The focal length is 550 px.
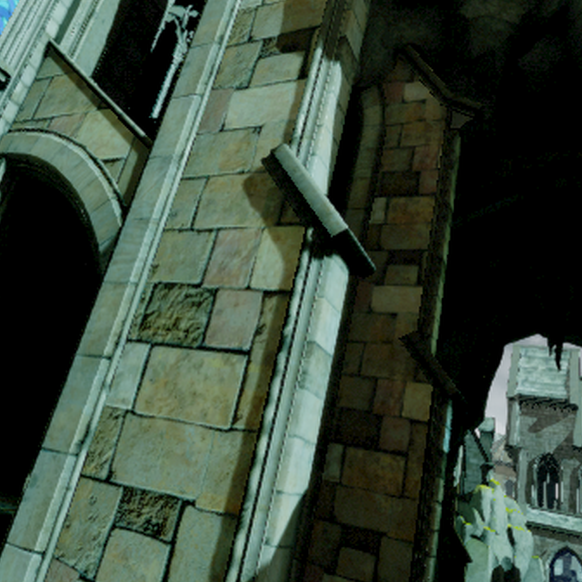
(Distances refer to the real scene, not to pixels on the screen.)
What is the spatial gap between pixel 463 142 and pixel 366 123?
2299mm

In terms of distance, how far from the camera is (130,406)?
5.38m

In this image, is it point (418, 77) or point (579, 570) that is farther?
point (579, 570)

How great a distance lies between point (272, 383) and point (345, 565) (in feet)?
20.5

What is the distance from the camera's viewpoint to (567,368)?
1919 inches

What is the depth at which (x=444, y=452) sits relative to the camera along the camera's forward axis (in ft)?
32.3

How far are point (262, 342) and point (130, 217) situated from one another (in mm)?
2471

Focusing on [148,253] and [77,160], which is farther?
[77,160]

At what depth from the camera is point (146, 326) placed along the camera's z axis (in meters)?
5.71

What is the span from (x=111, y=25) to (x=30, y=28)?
1428 millimetres

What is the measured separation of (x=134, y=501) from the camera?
16.2ft

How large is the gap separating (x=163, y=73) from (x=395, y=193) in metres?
8.86

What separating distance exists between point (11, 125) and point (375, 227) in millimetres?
7192

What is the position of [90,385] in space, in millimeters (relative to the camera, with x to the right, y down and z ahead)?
(-2011, 934, 5600)

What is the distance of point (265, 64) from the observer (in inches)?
260

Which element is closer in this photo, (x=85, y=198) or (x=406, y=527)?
(x=85, y=198)

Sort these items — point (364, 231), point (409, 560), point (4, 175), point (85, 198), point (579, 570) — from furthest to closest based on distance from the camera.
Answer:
point (579, 570) → point (364, 231) → point (409, 560) → point (4, 175) → point (85, 198)

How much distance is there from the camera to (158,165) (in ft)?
21.5

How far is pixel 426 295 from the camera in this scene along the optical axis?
1088 cm

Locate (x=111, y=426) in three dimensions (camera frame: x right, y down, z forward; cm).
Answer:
(-173, 129, 538)

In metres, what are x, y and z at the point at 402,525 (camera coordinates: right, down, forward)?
(1.86, 3.89, 9.42)

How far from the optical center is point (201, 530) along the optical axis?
15.0 ft

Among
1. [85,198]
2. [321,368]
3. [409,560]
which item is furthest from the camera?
[409,560]
